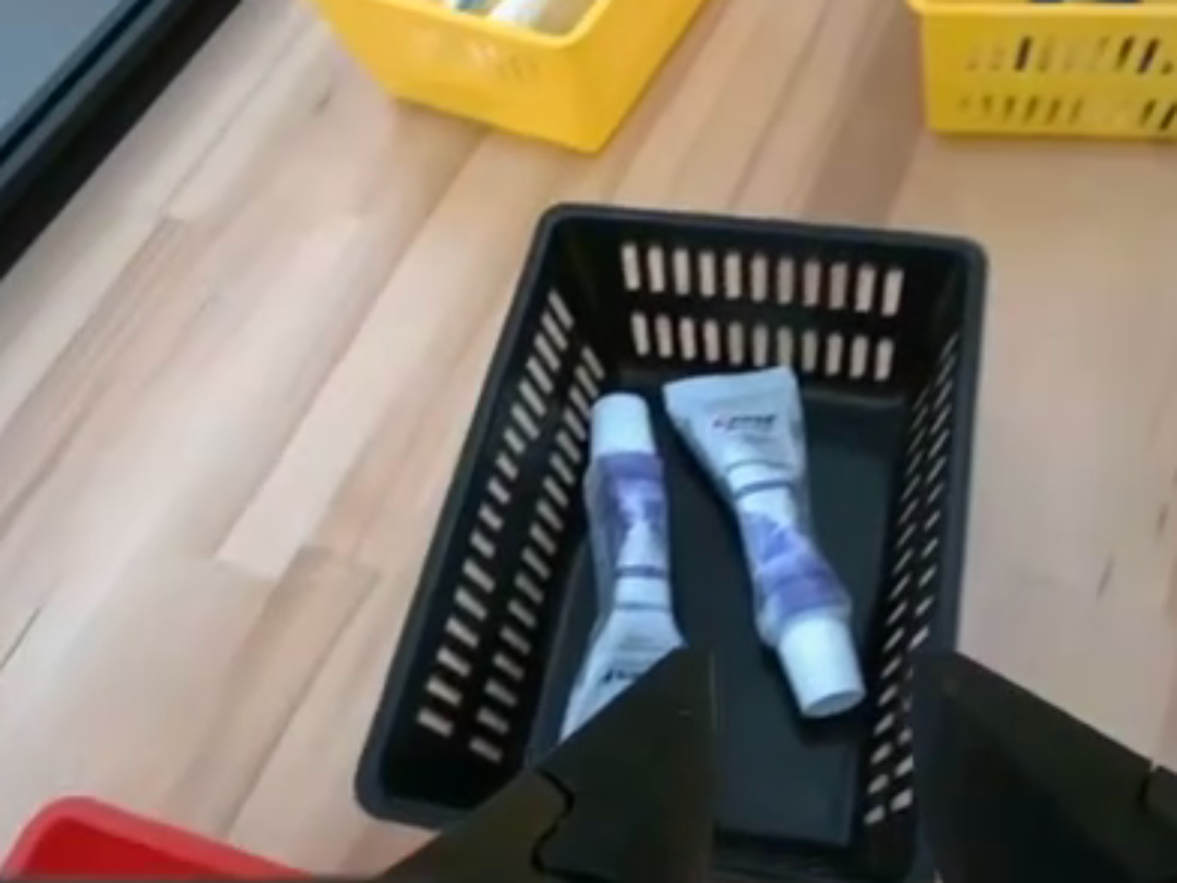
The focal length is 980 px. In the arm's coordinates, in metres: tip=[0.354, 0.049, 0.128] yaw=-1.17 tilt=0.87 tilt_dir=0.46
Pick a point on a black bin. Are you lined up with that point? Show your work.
Black bin: pixel (944, 521)
Going straight down, the gripper lands at: (812, 854)
Error right in the image ≈ 0.031 m
Error up in the image ≈ 0.068 m
Image right, in the arm's axes = (cos(yaw), sin(yaw)) = (cos(-1.17), sin(-1.17)) = (0.390, -0.921)
Image up, in the arm's axes = (-sin(yaw), cos(yaw)) = (0.921, 0.390)
Move = error right × image right + error up × image up = 0.031 × (0.390, -0.921) + 0.068 × (0.921, 0.390) = (0.075, -0.002) m
New position = tip + move = (0.354, 0.049) + (0.075, -0.002) = (0.429, 0.047) m
Distance to move = √(0.075² + (-0.002)²) = 0.075 m
Lined up (within 0.02 m)? 0.075 ≥ 0.02, so no
